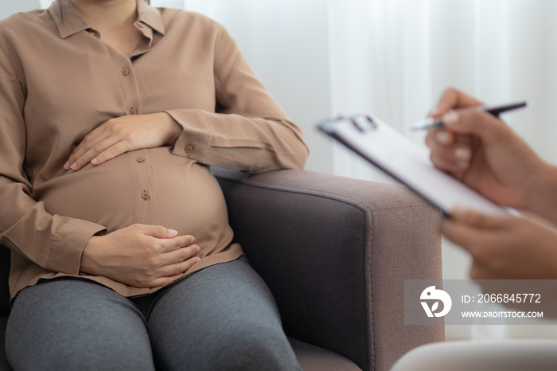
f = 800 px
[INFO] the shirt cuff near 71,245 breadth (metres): 0.06
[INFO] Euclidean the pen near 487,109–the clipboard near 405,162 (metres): 0.13
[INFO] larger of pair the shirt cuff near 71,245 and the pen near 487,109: pen
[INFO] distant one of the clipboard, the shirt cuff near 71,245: shirt cuff
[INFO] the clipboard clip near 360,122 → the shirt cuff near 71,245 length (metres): 0.64
